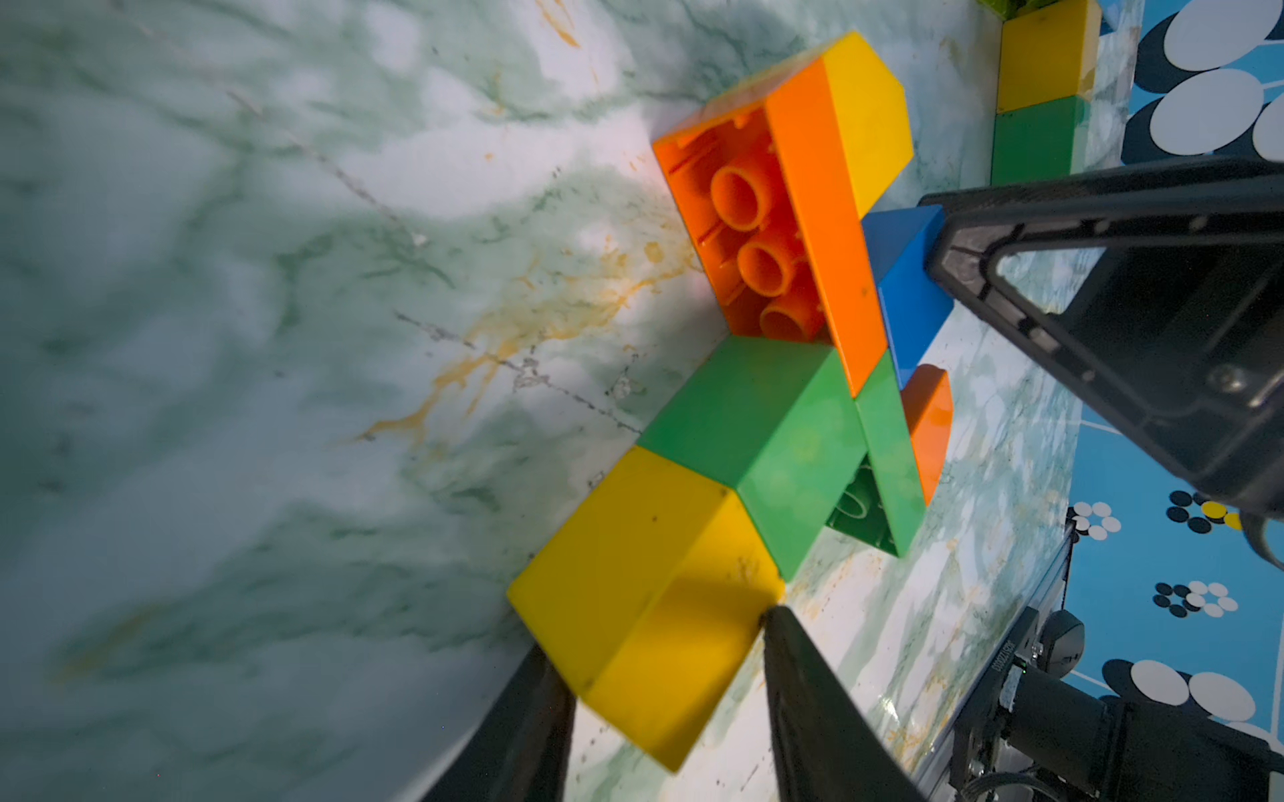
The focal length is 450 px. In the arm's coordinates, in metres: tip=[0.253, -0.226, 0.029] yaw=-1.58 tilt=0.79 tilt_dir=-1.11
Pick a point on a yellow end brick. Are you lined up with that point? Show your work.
Yellow end brick: pixel (867, 93)
Going straight down, the gripper lands at: (662, 631)
Offset right in the picture ~ 0.046 m
Offset up in the picture ~ 0.106 m
Picture right, in the arm's axes = (cos(yaw), sin(yaw)) = (cos(-1.58), sin(-1.58)) = (-0.009, -1.000)
Picture up, in the arm's axes = (-sin(yaw), cos(yaw)) = (1.000, -0.009)
Move = offset right * picture right + offset up * picture up = 0.046 * (-0.009, -1.000) + 0.106 * (1.000, -0.009) = (0.106, -0.047) m
New position = tip + move = (0.253, -0.226) + (0.106, -0.047) = (0.359, -0.273) m
Distance to move = sqrt(0.106**2 + (-0.047)**2) = 0.116 m
Lined up (within 0.02 m)? 0.116 >= 0.02, so no
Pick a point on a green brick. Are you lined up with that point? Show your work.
Green brick: pixel (760, 424)
Going straight down, the gripper lands at: (662, 631)
Offset right in the picture ~ 0.017 m
Offset up in the picture ~ 0.041 m
Picture right, in the arm's axes = (cos(yaw), sin(yaw)) = (cos(-1.58), sin(-1.58)) = (-0.009, -1.000)
Picture up, in the arm's axes = (-sin(yaw), cos(yaw)) = (1.000, -0.009)
Move = offset right * picture right + offset up * picture up = 0.017 * (-0.009, -1.000) + 0.041 * (1.000, -0.009) = (0.041, -0.017) m
New position = tip + move = (0.253, -0.226) + (0.041, -0.017) = (0.294, -0.243) m
Distance to move = sqrt(0.041**2 + (-0.017)**2) = 0.044 m
Lined up (within 0.02 m)? 0.044 >= 0.02, so no
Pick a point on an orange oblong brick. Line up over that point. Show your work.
Orange oblong brick: pixel (925, 396)
Going straight down, the gripper lands at: (662, 631)
Offset right in the picture ~ 0.090 m
Offset up in the picture ~ 0.038 m
Picture right, in the arm's axes = (cos(yaw), sin(yaw)) = (cos(-1.58), sin(-1.58)) = (-0.009, -1.000)
Picture up, in the arm's axes = (-sin(yaw), cos(yaw)) = (1.000, -0.009)
Move = offset right * picture right + offset up * picture up = 0.090 * (-0.009, -1.000) + 0.038 * (1.000, -0.009) = (0.037, -0.090) m
New position = tip + move = (0.253, -0.226) + (0.037, -0.090) = (0.290, -0.316) m
Distance to move = sqrt(0.037**2 + (-0.090)**2) = 0.097 m
Lined up already (within 0.02 m)? 0.097 >= 0.02, so no
